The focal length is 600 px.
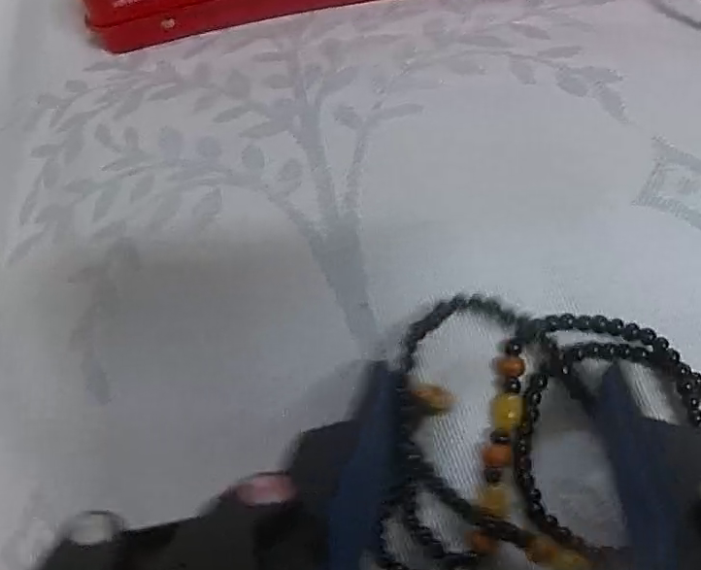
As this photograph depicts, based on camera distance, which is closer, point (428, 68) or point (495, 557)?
point (495, 557)

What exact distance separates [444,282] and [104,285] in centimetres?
9.0

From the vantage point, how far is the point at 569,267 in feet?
0.438

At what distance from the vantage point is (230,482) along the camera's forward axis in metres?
0.126

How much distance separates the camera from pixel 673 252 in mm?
130

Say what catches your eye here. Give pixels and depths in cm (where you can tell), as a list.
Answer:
- black beaded necklace (598, 422)
- white patterned tablecloth (107, 229): 16.0 cm

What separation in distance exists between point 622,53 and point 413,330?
109 millimetres

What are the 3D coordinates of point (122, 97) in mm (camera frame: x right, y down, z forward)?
(-78, -59, 181)

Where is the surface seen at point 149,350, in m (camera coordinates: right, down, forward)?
(-0.051, 0.016, 0.142)

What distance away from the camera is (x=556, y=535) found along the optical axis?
11.0cm

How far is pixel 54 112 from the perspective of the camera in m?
0.185

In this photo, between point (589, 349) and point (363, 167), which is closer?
point (589, 349)

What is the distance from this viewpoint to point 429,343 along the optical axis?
132 millimetres

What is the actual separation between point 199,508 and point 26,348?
0.068 metres

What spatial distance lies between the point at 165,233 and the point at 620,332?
0.117 m

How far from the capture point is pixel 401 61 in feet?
0.552

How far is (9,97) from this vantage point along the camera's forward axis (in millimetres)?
195
